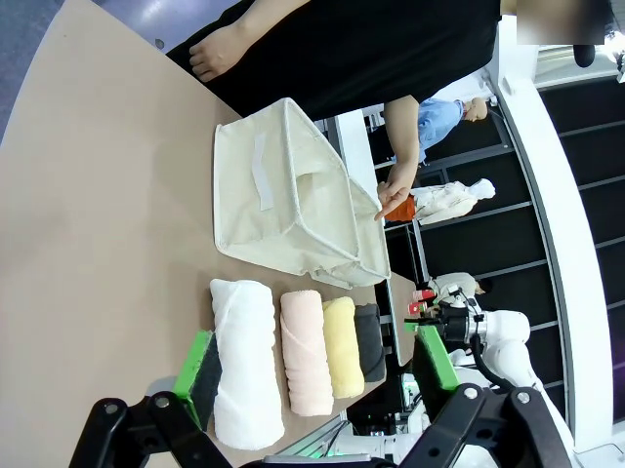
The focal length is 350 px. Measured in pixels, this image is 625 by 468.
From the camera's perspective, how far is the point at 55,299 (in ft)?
0.814

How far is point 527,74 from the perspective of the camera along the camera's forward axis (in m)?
3.424

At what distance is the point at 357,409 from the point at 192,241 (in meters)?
1.850

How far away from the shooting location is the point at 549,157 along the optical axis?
3435mm

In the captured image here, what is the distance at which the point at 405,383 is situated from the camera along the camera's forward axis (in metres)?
1.930

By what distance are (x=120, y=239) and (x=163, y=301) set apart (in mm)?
87

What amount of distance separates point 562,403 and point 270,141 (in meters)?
4.188

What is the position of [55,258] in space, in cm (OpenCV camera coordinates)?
(-22.7, 1.7, 25.7)

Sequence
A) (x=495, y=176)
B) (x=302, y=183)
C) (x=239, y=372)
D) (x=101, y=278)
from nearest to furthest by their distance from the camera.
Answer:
(x=101, y=278), (x=239, y=372), (x=302, y=183), (x=495, y=176)

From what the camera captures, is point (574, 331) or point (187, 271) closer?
point (187, 271)

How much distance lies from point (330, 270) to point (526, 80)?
437.9 cm

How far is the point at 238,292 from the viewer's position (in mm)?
412

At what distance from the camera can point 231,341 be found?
15.56 inches

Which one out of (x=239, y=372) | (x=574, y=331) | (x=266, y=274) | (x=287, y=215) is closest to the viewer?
(x=239, y=372)

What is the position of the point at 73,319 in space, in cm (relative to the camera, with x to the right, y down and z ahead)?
(-21.2, 7.1, 26.2)

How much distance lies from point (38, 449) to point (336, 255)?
0.512 m

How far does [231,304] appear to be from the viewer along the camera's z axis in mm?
406

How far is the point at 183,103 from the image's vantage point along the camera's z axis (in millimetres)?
475

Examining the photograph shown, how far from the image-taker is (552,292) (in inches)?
128.70

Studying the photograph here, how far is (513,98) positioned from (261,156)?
14.721 feet

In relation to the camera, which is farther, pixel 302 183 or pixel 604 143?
pixel 604 143

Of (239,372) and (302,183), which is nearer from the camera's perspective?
(239,372)

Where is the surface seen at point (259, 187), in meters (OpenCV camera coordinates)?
(-0.072, -0.073, 0.489)
